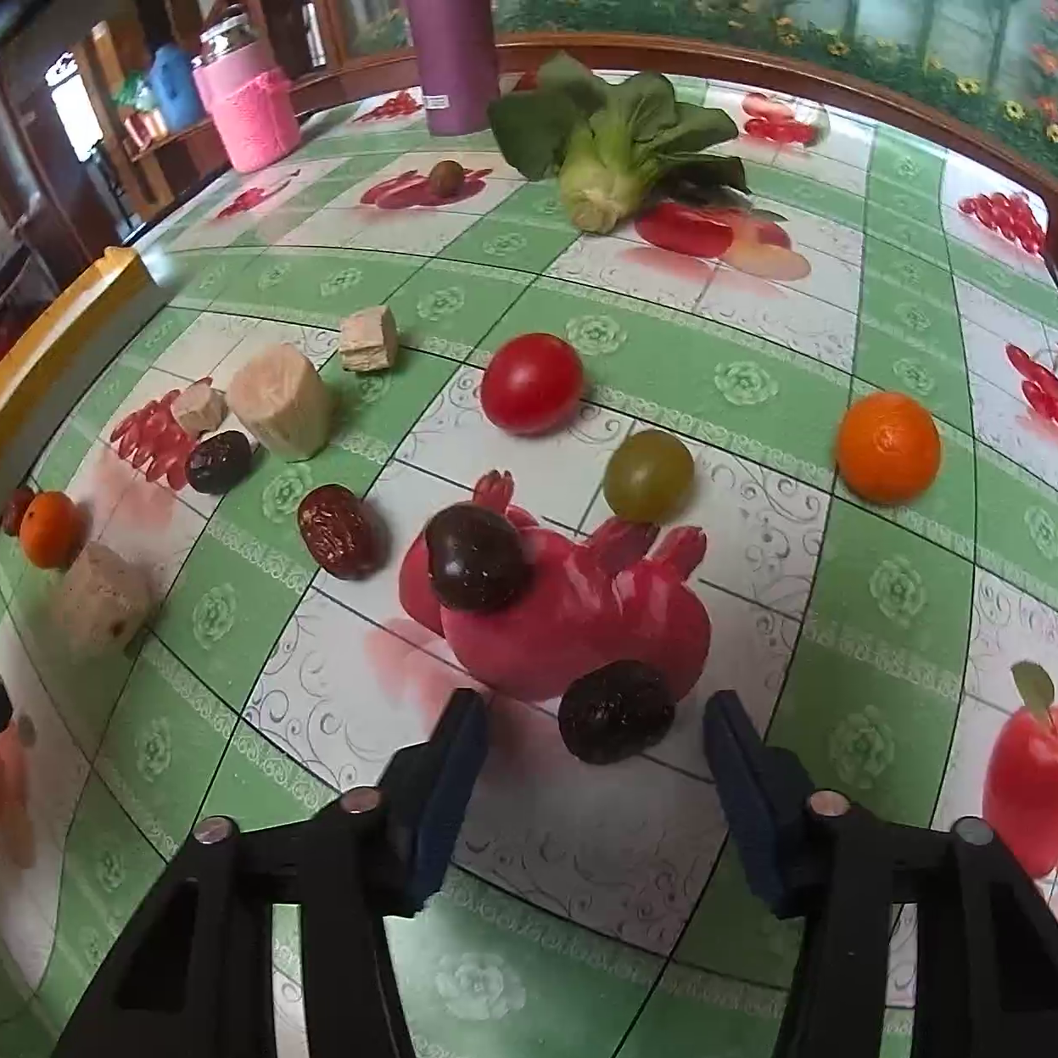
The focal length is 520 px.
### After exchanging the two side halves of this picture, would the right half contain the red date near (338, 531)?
Yes.

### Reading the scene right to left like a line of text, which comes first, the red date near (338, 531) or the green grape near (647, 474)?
The green grape.

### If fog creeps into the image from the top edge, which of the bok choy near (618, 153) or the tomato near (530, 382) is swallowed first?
The bok choy.

